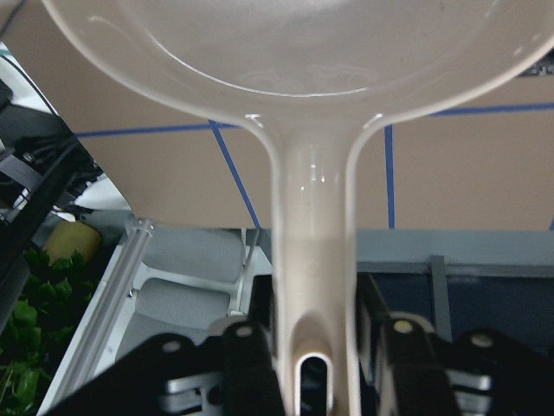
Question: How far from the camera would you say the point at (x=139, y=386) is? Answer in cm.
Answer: 9.0 cm.

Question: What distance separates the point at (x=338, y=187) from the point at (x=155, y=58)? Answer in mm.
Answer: 103 mm.

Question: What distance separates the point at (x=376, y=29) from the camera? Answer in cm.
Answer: 19.1 cm.

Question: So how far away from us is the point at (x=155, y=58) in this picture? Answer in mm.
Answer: 178 mm.

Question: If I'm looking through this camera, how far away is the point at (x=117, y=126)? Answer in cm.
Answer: 59.1 cm.

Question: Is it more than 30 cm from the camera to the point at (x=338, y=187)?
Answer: No.

